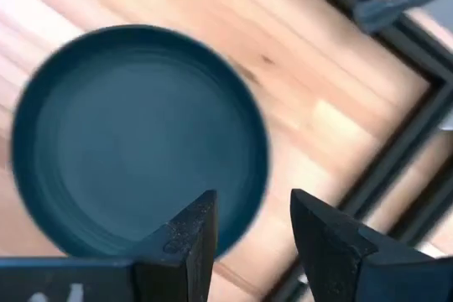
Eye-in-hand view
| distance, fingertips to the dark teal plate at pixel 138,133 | 15.7 centimeters |
